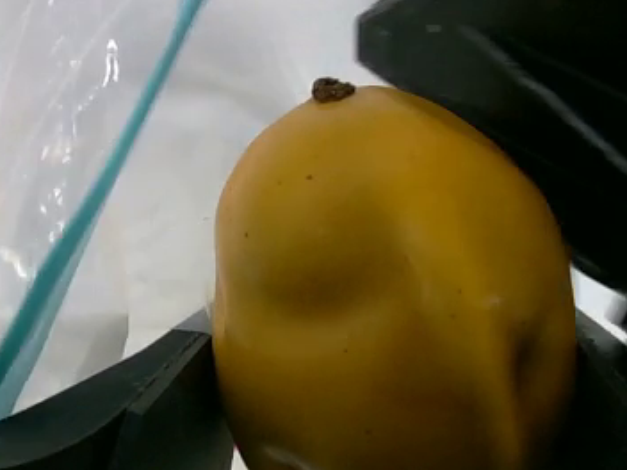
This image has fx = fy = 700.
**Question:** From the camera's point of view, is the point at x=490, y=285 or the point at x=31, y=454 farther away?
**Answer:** The point at x=490, y=285 lies farther out.

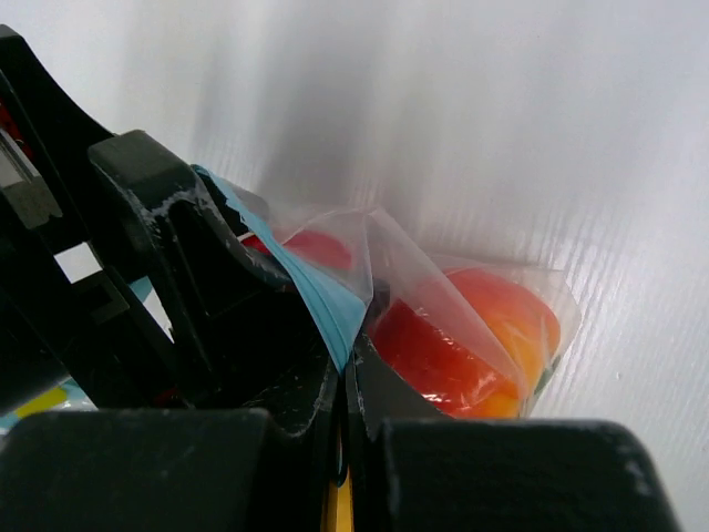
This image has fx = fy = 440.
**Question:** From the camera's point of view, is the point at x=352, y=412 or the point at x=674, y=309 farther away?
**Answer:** The point at x=674, y=309 lies farther out.

